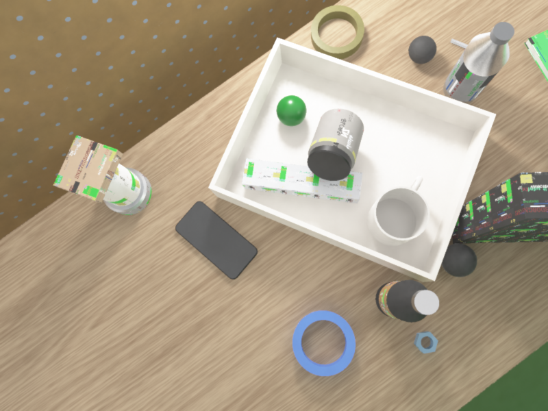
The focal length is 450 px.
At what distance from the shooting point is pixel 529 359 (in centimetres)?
111.0

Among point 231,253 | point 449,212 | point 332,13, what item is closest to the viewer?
point 449,212

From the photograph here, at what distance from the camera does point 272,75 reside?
2.795 ft

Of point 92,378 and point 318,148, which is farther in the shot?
point 92,378

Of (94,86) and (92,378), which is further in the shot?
(94,86)

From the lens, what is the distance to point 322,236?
75.9 centimetres

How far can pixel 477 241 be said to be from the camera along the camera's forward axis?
29.94 inches

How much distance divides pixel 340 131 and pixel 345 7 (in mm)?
292

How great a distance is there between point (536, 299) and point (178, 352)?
0.623 meters

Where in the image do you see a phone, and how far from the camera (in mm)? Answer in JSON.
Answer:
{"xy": [216, 240], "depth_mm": 818}

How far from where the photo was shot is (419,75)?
857 mm

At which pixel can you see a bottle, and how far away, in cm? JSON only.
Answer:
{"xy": [479, 64], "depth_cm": 70.7}

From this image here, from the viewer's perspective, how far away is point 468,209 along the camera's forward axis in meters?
0.712

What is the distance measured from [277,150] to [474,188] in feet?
1.189

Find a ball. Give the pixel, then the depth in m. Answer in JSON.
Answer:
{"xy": [291, 110], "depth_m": 0.802}

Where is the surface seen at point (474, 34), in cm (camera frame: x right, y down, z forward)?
(38.5, -32.8, 86.4)

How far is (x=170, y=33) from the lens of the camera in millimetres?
904

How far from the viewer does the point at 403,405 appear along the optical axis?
74.9 centimetres

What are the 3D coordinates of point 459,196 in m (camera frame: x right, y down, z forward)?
(0.306, -0.015, 0.742)

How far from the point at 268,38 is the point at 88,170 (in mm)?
657
